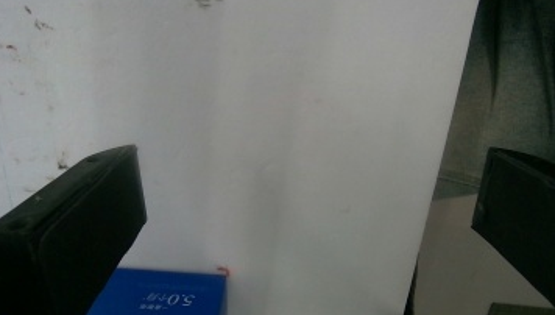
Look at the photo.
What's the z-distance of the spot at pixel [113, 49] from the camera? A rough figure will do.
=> About 0.20 m.
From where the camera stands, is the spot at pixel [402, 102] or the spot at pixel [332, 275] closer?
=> The spot at pixel [402, 102].
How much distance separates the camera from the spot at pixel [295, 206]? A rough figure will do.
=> About 0.24 m.
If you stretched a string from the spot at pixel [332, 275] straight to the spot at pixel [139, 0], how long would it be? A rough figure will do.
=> About 0.23 m.
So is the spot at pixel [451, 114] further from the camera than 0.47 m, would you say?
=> No.
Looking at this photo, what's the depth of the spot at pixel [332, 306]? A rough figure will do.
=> About 0.27 m.
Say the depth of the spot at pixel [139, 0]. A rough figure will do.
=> About 0.19 m.
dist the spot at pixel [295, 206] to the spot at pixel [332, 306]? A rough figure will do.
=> About 0.09 m.
